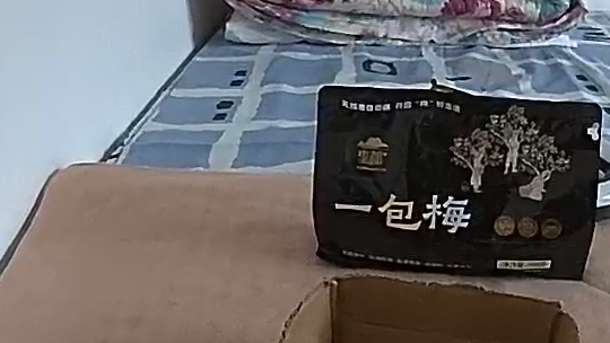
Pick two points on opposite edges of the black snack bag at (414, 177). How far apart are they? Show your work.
Actual size ≈ 23.5 cm
Endpoints: (313, 171), (597, 189)
Size in pixels = √((597 - 313)² + (189 - 171)²) = 285 px
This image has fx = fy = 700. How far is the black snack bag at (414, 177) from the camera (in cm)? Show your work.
Distance from the camera = focal length × actual size / size in pixels = 700 × 23.5 / 285 = 57.7 cm
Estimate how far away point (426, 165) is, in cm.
56.5
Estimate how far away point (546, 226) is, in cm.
56.0
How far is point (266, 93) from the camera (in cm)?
104.2
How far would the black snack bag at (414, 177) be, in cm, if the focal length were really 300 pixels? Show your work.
Distance from the camera = focal length × actual size / size in pixels = 300 × 23.5 / 285 = 24.7 cm
